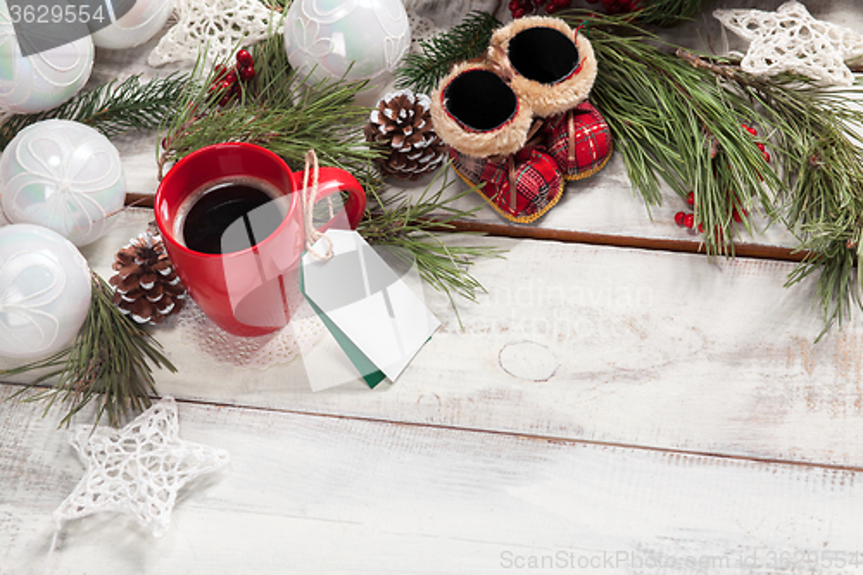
(1) Any idea how wide the red ceramic mug seen at (259, 265) is in cm?
Solution: approx. 9.8 cm
(2) depth from camera for the white paper tea tag seen at (366, 306)
Answer in cm.
Solution: approx. 49.9 cm
(3) What length does the white knitted star ornament seen at (137, 468) have in cm?
Solution: approx. 9.6 cm
(4) Now find how far the string attached to tag seen at (309, 208) is from the white knitted star ornament seen at (137, 468). Answer in cm.
Solution: approx. 17.1 cm
(5) At what distance from the camera does the white knitted star ornament seen at (137, 468) appear in cm?
Solution: approx. 48.6 cm
